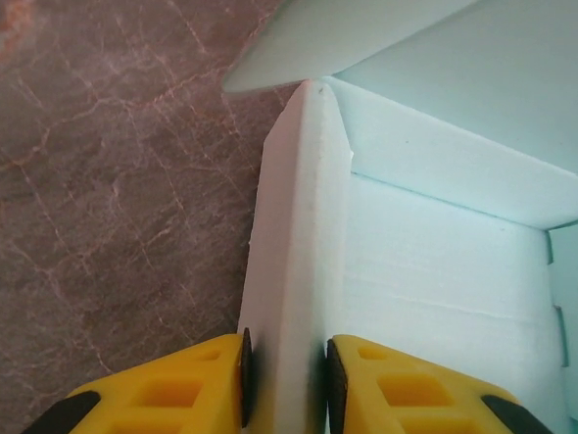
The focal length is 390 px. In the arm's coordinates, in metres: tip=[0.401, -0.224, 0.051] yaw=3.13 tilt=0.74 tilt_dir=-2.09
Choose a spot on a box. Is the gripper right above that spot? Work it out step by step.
Box: pixel (299, 239)
Going straight down, the gripper lands at: (289, 353)
Error right in the image ≈ -0.003 m
Error up in the image ≈ 0.027 m
Image right, in the arm's axes = (cos(yaw), sin(yaw)) = (cos(3.13), sin(3.13)) = (-1.000, 0.012)
Image up, in the arm's axes = (-sin(yaw), cos(yaw)) = (-0.012, -1.000)
Move = error right × image right + error up × image up = -0.003 × (-1.000, 0.012) + 0.027 × (-0.012, -1.000) = (0.003, -0.027) m
Goal = tip + move = (0.401, -0.224) + (0.003, -0.027) = (0.404, -0.251) m
Distance to move = √(0.003² + (-0.027)²) = 0.027 m
Lined up (within 0.02 m)? 0.027 ≥ 0.02, so no
